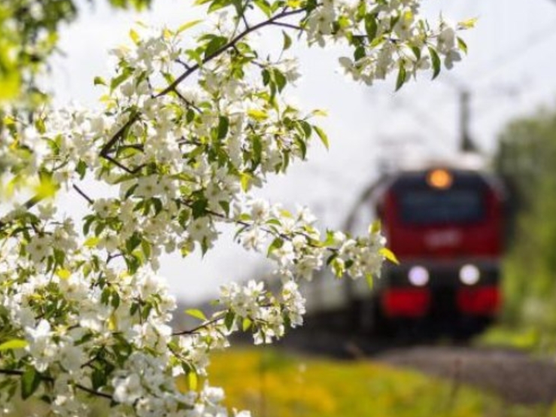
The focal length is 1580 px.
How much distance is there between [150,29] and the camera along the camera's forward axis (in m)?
4.12

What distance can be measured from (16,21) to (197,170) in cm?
99

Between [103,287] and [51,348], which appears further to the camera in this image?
[103,287]

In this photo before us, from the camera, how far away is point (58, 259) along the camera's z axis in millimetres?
4096

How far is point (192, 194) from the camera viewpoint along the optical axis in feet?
13.4

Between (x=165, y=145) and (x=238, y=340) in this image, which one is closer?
(x=165, y=145)

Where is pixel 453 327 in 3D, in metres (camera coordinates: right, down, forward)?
(3.14, 2.13, 28.36)

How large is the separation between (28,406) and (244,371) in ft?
31.3

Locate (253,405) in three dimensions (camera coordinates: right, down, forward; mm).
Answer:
(-190, 1504, 12125)

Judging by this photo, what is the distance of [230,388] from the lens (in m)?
13.6

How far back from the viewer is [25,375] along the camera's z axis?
3596 millimetres

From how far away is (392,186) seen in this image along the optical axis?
2609cm

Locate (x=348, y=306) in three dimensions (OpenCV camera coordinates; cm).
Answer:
(139, 193, 3114)

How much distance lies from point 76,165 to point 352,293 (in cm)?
2603

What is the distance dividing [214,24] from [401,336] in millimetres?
25811

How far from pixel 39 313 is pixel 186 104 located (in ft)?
2.20

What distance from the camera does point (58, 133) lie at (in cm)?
404

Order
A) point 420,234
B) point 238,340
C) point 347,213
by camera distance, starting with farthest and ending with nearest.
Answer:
point 238,340 > point 347,213 > point 420,234

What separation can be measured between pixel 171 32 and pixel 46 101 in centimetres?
44

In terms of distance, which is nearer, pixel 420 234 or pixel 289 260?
pixel 289 260

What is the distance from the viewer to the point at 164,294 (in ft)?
14.3

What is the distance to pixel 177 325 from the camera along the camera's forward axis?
5348 mm

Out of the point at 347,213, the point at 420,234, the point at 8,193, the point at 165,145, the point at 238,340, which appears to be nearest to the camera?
the point at 8,193
